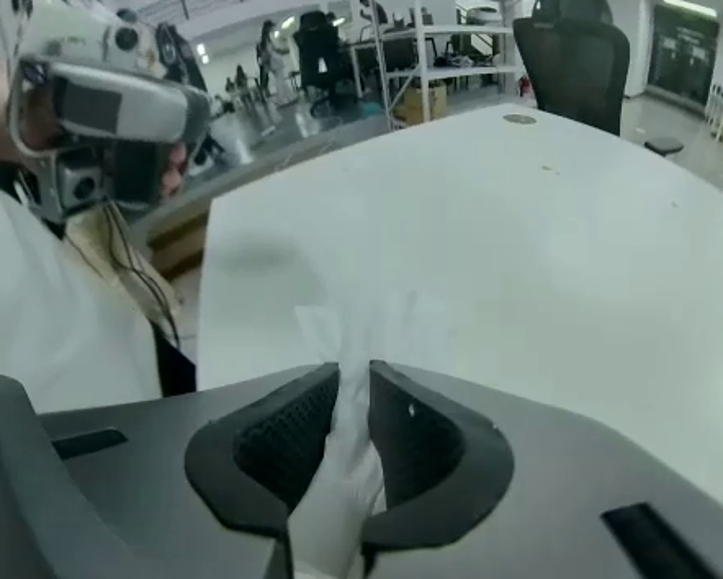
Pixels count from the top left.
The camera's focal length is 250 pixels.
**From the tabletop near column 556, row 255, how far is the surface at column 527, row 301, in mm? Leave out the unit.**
51

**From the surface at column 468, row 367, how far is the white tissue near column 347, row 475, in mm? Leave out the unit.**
80

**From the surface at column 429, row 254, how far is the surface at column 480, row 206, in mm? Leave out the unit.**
75

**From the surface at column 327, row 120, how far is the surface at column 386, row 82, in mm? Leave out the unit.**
778

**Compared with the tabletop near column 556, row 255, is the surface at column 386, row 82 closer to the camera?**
No

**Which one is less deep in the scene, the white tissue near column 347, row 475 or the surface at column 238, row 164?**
white tissue near column 347, row 475

